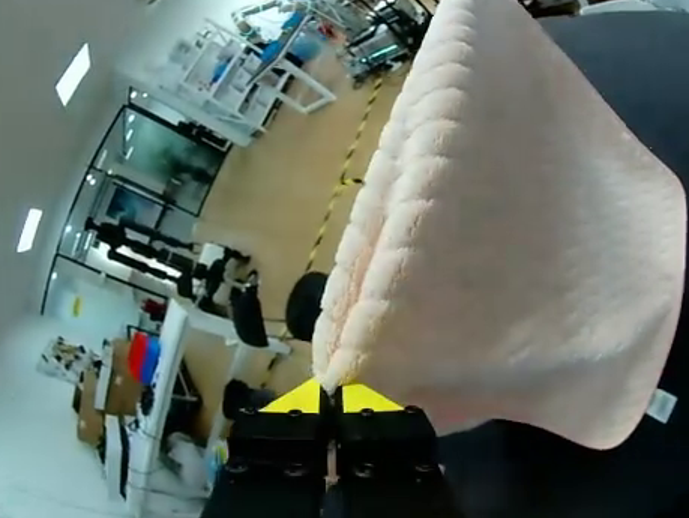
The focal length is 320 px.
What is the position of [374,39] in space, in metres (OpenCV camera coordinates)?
(0.251, -1.660, 1.993)

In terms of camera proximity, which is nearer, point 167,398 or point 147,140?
point 167,398

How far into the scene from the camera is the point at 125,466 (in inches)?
46.58

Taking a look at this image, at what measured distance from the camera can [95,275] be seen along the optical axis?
11.111 feet

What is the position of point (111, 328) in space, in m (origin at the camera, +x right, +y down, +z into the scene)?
(-3.235, 0.982, 3.507)

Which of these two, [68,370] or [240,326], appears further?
[68,370]

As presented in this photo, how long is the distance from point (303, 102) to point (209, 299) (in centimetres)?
221.9

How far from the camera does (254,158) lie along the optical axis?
352.1 centimetres

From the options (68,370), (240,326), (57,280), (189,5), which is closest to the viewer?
(240,326)

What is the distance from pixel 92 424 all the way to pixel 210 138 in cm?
398.3

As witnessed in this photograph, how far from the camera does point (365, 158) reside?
1.990 metres

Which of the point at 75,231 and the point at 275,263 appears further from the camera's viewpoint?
the point at 75,231

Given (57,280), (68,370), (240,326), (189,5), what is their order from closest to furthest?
(240,326)
(68,370)
(189,5)
(57,280)

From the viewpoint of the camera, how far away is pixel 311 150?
8.373ft

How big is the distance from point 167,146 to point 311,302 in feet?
12.949

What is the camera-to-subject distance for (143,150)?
12.000ft

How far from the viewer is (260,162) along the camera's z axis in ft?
10.860

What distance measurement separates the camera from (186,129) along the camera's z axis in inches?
154.43

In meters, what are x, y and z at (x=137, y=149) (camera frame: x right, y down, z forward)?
(-2.900, -1.556, 3.601)

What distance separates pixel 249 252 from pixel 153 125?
2.793 m

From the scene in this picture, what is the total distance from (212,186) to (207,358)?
2853mm

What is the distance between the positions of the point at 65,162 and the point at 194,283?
2571 millimetres

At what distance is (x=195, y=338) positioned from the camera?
2771 mm
